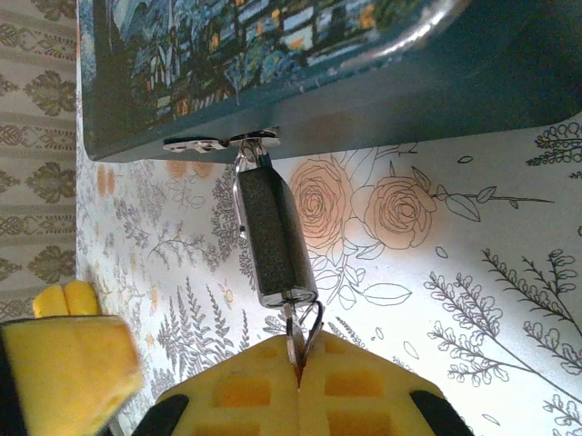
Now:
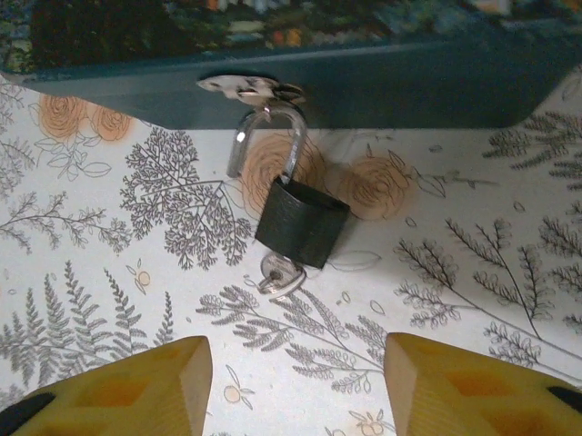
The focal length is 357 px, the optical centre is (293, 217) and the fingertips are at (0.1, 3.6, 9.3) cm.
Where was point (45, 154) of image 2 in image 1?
[171, 191]
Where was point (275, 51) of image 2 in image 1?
[178, 121]
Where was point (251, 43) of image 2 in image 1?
[167, 116]
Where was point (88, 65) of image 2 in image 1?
[111, 145]
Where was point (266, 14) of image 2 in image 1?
[172, 87]
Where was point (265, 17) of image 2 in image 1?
[171, 91]
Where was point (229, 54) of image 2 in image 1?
[160, 127]
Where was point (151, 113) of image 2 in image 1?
[201, 159]
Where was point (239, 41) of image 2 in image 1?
[162, 115]
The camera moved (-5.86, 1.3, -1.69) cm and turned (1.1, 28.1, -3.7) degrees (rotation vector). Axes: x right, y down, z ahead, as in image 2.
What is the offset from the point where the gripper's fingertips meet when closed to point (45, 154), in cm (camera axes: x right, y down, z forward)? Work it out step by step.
Same point in image 1: (171, 191)
Lens distortion: small
With the camera's turn undone = (171, 191) rotated by (-1.1, -28.1, 3.7) degrees = (-86, 171)
Parallax in x = -86 − 45 = -131 px
Pixels from centre = -86 − 293 = -379 px
Depth = (focal length × move right − pixels from centre × move ahead) ÷ parallax = (357 × (-5.86) − (-379) × (-1.69)) ÷ (-131) = (-2092.02 − 640.51) ÷ (-131) = -2732.53 ÷ (-131) = 20.9 cm
Right of the camera ≈ -14.8 cm
Down from the camera ≈ -3.7 cm
Offset = (right, down, depth) − fingertips = (-14.8, -3.7, 20.9) − (0.1, 3.6, 9.3) = (-14.9, -7.3, 11.6) cm
Would closing now pinch that exact spot? no
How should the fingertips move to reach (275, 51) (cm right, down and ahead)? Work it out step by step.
Same point in image 1: (178, 121)
Lens distortion: small
With the camera's turn undone = (178, 121) rotated by (-1.1, -28.1, 3.7) degrees = (-64, 79)
Parallax in x = -64 − 275 = -339 px
Pixels from centre = -64 − 293 = -357 px
Depth = (focal length × move right − pixels from centre × move ahead) ÷ parallax = (357 × (-5.86) − (-357) × (-1.69)) ÷ (-339) = (-2092.02 − 603.33) ÷ (-339) = -2695.35 ÷ (-339) = 8.0 cm
Right of the camera = (x − centre x) × depth ÷ focal length = (275 − 293) × 8.0 ÷ 357 = -0.4 cm
Down from the camera = (y − centre y) × depth ÷ focal length = (51 − 217) × 8.0 ÷ 357 = -3.7 cm
Offset = (right, down, depth) − fingertips = (-0.4, -3.7, 8.0) − (0.1, 3.6, 9.3) = (-0.5, -7.3, -1.3) cm
Would closing now pinch that exact spot? no
